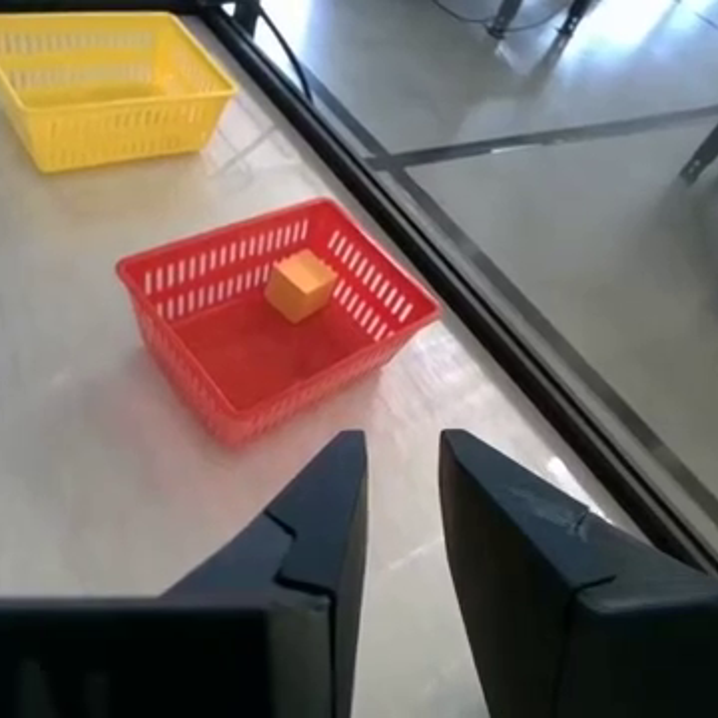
Query: Hey, quick question: would the orange cube at pixel (304, 278) be narrow enough for the gripper if the fingers open to 3 centimeters? True or false?
Result: false
Query: How should the orange cube at pixel (304, 278) be displaced, using the camera's left/right, up/down and forward/back directions, so that it sits where the red basket at pixel (254, 365) is? Report lengths in cm.
Result: left: 2.9, down: 5.3, back: 1.2
